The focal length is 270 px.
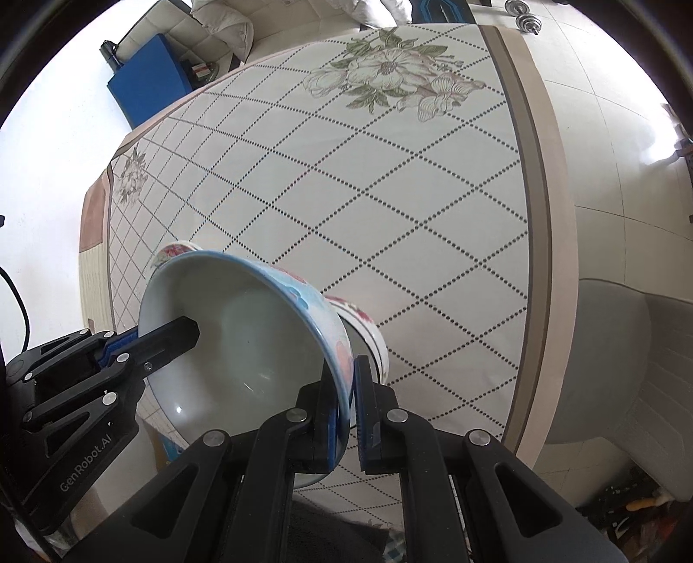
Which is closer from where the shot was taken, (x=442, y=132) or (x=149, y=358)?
(x=149, y=358)

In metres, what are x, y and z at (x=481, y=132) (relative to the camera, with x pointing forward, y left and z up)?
(0.184, -0.123, 0.145)

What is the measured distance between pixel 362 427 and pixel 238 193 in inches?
11.38

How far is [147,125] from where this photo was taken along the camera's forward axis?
0.35m

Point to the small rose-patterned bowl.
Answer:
(368, 333)

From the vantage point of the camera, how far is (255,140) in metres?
0.26

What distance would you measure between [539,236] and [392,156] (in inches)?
5.86

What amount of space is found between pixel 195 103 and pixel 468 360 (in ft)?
1.68

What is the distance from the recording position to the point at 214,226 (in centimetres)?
29.8

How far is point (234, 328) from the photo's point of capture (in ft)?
0.47

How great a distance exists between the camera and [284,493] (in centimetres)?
4.9

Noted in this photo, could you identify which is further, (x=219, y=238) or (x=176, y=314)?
(x=219, y=238)

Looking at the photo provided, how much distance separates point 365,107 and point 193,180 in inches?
9.81

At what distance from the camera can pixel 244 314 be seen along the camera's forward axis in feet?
0.47

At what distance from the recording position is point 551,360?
18.5 cm

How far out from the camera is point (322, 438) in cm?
7.0

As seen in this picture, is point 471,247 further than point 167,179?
No

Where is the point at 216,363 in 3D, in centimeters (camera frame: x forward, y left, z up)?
(14.1, 7.5, -4.0)
